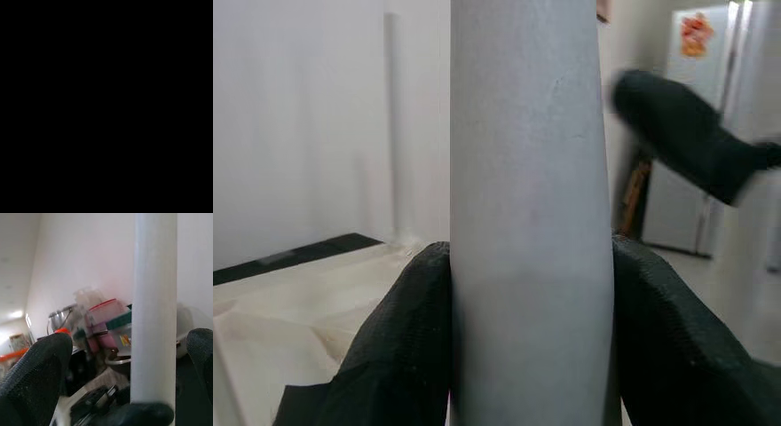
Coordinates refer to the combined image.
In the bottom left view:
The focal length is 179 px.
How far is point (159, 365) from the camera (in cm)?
8.0
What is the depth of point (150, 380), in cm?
8.1
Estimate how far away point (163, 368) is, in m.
0.08
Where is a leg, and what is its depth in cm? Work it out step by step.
Position in the image: (154, 310)
Edges: (132, 312), (176, 313)
Size in the image = sqrt((176 - 132)**2 + (313 - 312)**2) = 44 px
Real size ~ 2.2 cm
Depth = focal length * real size / size in the image = 179 * 2.2 / 44 = 9.0 cm
